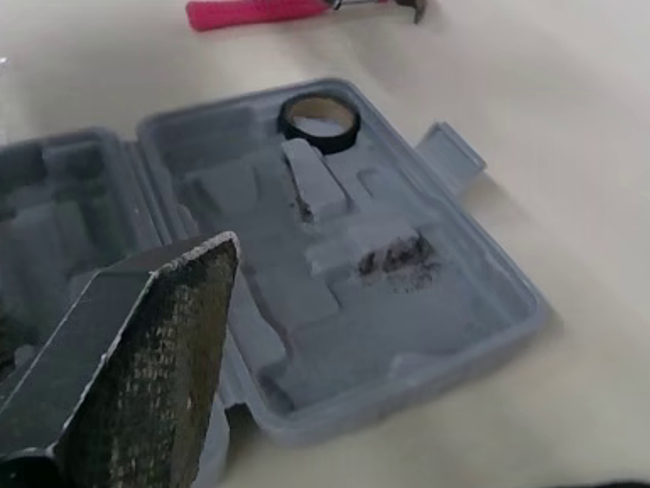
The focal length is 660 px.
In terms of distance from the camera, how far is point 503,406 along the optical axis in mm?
243

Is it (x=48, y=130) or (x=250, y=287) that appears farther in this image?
(x=48, y=130)

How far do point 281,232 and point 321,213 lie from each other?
0.067 ft

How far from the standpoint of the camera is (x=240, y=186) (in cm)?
32.6

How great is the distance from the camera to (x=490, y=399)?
24.4cm

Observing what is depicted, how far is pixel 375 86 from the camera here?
15.94 inches

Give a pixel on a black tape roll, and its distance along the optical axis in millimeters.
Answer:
[313, 119], 361 millimeters

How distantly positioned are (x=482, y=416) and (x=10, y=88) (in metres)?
0.339

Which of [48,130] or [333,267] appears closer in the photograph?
[333,267]

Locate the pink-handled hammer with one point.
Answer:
(299, 5)

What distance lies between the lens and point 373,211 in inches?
12.15

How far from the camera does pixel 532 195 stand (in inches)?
12.83

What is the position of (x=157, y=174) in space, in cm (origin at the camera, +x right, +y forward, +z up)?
(-7.7, 31.8, 3.3)

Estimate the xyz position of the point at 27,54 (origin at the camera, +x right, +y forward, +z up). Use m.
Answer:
(-0.191, 0.444, 0.123)

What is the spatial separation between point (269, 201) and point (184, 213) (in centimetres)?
3.9

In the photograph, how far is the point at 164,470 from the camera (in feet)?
0.248

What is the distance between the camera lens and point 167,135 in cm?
34.6

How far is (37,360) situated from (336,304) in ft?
0.678

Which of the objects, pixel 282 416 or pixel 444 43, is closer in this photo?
pixel 282 416
